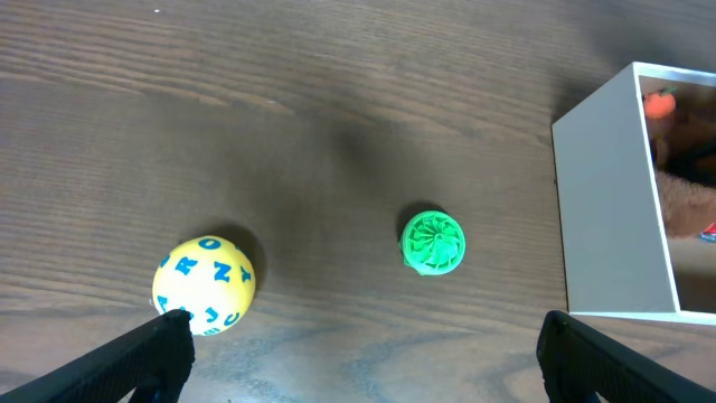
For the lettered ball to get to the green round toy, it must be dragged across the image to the right.
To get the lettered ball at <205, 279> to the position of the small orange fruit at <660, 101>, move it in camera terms 14 in to the right, 5 in up and 3 in forward.
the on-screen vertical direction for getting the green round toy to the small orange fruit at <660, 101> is up
